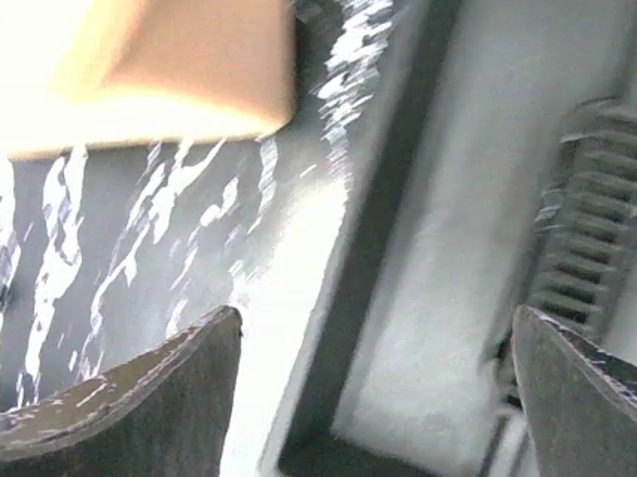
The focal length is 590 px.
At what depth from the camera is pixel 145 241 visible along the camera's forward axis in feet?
1.159

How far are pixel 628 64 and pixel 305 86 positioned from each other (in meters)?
0.158

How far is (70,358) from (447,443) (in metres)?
0.238

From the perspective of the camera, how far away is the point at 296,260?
1.033 feet

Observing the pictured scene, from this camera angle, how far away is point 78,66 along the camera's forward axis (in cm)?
15.4

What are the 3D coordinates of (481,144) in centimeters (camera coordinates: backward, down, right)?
(-27.5, -4.5, 7.8)

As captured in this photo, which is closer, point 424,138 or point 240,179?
point 424,138

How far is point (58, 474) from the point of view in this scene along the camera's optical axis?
2.74 inches

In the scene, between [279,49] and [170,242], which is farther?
[170,242]

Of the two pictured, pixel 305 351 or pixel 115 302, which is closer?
pixel 305 351

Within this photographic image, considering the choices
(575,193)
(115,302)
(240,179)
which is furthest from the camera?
(115,302)

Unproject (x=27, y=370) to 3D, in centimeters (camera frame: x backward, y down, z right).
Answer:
(-39.2, 8.5, -18.5)

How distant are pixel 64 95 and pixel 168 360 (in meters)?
0.086

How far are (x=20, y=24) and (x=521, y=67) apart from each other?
20.6 cm

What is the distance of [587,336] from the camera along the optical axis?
8.44 inches

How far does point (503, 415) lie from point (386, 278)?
0.288ft

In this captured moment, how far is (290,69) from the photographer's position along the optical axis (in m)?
0.313

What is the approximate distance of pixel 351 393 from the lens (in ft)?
0.999

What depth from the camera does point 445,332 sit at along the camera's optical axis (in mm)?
284

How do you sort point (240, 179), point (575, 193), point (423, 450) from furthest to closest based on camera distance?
point (240, 179)
point (423, 450)
point (575, 193)

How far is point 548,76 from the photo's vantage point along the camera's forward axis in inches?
10.30

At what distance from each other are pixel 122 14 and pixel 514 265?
7.76 inches

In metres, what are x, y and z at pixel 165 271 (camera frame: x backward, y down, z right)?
(-0.348, 0.019, -0.087)
